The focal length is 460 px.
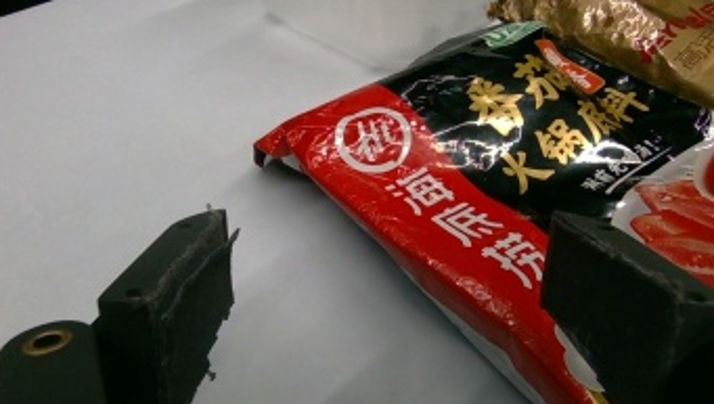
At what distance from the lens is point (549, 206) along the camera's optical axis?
0.152m

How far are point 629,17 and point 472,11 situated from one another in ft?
0.261

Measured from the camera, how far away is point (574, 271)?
0.083 meters

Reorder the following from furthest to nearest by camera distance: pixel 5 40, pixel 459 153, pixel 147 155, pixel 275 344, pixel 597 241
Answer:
pixel 5 40, pixel 147 155, pixel 459 153, pixel 275 344, pixel 597 241

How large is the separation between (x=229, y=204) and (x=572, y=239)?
5.39 inches

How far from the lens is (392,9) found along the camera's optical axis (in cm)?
21.6

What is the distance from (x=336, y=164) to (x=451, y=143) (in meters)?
0.042

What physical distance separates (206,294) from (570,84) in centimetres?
16.8

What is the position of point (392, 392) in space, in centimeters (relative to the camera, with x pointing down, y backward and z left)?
(5.5, -12.9, -1.0)

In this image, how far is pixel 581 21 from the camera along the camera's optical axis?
215mm

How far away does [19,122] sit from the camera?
0.232 m

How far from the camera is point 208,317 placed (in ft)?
0.270

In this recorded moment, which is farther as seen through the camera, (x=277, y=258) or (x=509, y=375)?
(x=277, y=258)

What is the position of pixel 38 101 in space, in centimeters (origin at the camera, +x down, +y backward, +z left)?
(-5.5, -24.5, 17.5)

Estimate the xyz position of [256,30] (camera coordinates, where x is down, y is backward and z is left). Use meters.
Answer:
(-0.109, -0.290, 0.064)

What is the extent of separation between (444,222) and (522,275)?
0.029 metres

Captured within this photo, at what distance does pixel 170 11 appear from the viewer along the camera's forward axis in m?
0.317

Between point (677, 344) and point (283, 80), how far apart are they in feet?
0.725

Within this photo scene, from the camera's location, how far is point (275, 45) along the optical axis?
0.906ft

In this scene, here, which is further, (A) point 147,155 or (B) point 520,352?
(A) point 147,155

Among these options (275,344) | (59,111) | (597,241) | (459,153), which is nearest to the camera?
(597,241)

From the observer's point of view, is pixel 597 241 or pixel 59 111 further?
pixel 59 111

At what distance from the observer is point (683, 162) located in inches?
6.47
